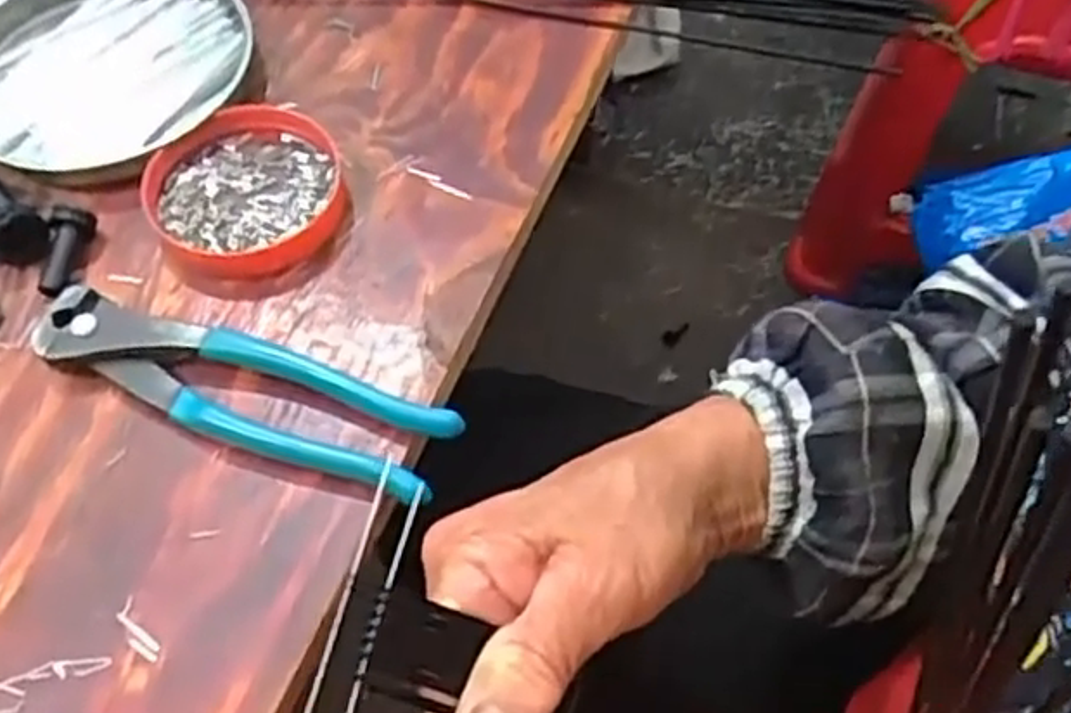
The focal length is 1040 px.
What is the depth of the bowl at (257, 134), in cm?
43.4
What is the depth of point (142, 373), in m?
0.376
